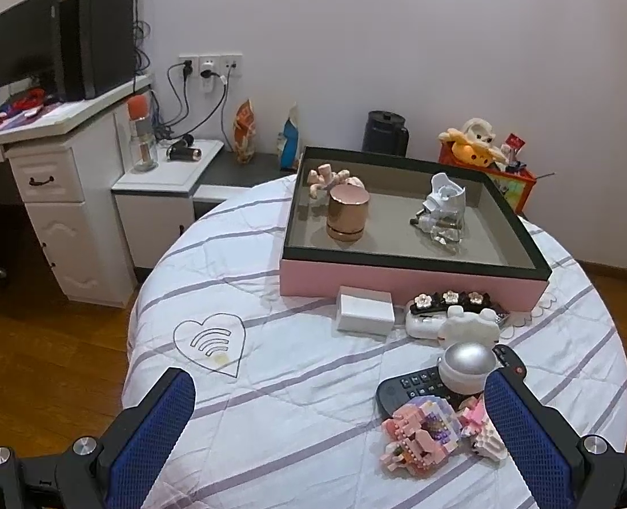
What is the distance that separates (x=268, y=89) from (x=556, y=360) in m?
1.214

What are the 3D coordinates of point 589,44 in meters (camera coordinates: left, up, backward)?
(-1.065, 0.860, -0.878)

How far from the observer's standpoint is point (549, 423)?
67 millimetres

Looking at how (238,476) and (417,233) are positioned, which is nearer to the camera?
(238,476)

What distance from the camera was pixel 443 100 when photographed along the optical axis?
115.0 cm

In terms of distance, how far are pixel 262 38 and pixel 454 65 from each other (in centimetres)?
68.7

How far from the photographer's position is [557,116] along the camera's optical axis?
1.103 metres

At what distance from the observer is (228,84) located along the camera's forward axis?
3.835 ft

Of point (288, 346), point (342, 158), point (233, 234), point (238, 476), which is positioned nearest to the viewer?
point (238, 476)

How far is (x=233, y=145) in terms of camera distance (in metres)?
1.317

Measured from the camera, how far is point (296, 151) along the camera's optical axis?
117.5cm

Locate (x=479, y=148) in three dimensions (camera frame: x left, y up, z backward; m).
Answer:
(-0.517, 0.342, -0.987)

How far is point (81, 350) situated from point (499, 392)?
1310 millimetres

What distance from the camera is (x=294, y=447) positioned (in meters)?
0.221

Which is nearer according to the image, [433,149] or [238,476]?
[238,476]

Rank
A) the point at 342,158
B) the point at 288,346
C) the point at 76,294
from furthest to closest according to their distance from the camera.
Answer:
the point at 76,294
the point at 342,158
the point at 288,346

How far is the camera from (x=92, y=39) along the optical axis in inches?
30.23

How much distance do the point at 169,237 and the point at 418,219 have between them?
0.950 meters

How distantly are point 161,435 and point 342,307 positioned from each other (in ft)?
0.757

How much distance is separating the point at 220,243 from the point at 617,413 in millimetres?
470

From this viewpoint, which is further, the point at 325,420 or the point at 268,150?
the point at 268,150

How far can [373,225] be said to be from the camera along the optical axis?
0.438 m

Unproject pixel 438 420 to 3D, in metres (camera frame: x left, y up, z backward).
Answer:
(-0.086, -0.115, -0.214)
